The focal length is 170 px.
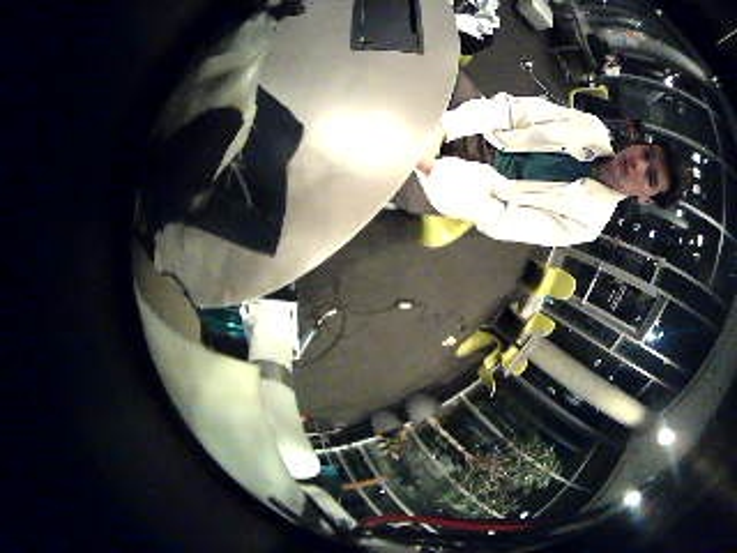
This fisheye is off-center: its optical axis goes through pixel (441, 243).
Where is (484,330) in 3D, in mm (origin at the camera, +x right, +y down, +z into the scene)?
(662, 1355, 2474)

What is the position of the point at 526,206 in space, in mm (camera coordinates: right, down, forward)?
(264, -117, 505)

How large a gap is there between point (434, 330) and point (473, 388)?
2.275m

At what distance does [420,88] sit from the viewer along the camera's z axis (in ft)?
0.786

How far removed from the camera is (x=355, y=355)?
4.165ft

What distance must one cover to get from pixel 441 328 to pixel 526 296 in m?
2.056

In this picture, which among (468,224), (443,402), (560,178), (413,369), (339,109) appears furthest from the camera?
(443,402)

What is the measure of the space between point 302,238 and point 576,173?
27.31 inches

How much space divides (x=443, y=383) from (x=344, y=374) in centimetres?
193.7

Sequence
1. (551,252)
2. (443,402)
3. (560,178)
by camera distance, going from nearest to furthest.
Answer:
(560,178) → (443,402) → (551,252)

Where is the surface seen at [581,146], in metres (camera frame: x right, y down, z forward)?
(0.426, -0.298, 0.389)

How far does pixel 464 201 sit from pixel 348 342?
4.659ft

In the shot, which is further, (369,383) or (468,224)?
(369,383)

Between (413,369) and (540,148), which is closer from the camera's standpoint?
(540,148)

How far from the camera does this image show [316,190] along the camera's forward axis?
21.3 cm

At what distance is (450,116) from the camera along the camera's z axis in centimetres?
47.3

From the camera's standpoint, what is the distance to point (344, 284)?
3.382ft

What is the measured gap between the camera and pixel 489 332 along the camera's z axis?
8.148 feet

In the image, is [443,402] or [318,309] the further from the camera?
[443,402]

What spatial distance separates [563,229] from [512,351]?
9.752 feet

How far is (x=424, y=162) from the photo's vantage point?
461 mm

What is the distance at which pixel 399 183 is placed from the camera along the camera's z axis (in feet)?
0.939

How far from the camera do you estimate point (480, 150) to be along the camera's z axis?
560 mm
